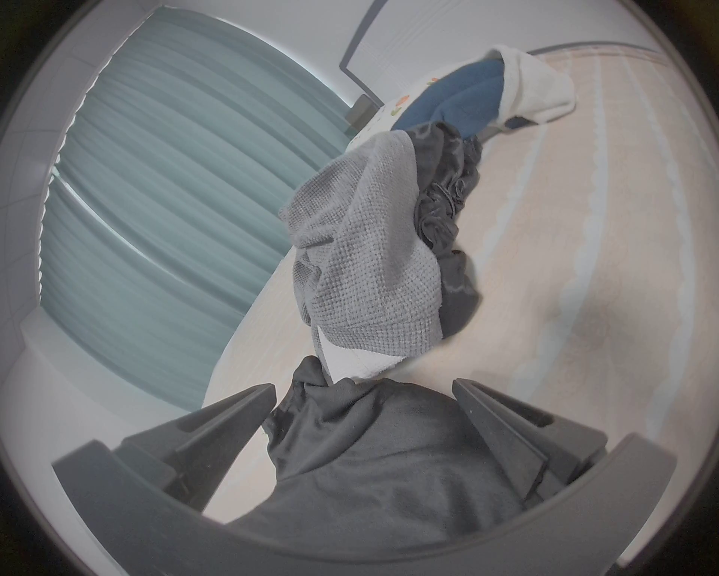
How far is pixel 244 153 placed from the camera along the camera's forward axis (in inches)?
38.08

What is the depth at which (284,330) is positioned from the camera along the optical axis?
0.389 meters

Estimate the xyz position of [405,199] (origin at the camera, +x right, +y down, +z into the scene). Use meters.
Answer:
(0.038, -0.072, 0.148)

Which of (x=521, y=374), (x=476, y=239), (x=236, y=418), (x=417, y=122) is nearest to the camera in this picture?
(x=236, y=418)

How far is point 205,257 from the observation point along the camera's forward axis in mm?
1127

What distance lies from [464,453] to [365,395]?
0.254ft

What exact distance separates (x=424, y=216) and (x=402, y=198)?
0.104 ft

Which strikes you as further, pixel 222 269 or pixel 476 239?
pixel 222 269

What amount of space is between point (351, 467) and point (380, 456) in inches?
1.09

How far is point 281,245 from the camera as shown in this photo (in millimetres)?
1296

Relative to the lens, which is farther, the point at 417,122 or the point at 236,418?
the point at 417,122

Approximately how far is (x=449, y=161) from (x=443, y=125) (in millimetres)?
40

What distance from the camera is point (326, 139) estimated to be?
1.124 m

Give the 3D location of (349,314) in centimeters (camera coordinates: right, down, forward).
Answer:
(-0.6, 1.5, 11.0)

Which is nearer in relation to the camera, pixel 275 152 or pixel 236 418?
pixel 236 418

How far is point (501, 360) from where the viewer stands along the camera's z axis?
0.316ft

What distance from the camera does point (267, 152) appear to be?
1020 millimetres

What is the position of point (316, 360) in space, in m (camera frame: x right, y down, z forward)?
(-0.047, 0.079, 0.202)

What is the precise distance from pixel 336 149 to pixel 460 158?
4.345 ft

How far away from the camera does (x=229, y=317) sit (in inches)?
53.24

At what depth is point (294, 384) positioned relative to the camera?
0.700ft

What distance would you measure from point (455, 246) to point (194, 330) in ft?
6.116

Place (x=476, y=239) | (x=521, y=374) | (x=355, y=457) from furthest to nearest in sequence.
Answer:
(x=476, y=239) > (x=355, y=457) > (x=521, y=374)
